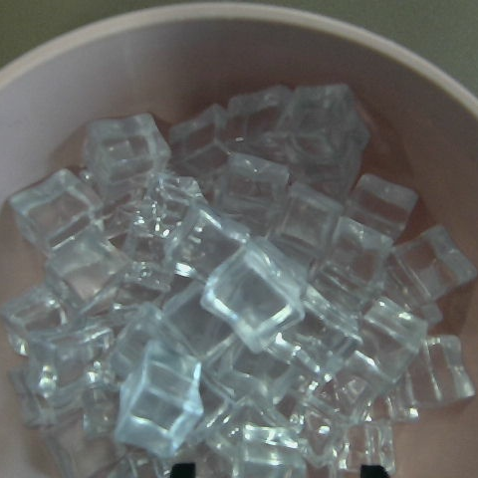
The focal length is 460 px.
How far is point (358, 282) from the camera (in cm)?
16.3
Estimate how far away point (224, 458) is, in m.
0.171
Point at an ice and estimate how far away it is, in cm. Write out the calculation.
Pixel: (54, 209)
Endpoints: (18, 228), (94, 193)
Apparent span = √((94 − 18)² + (228 − 193)²) = 84 px
Physical span ≈ 2.9 cm
Depth = focal length × physical span / apparent span = 460 × 2.9 / 84 = 15.9 cm
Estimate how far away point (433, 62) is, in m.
0.205
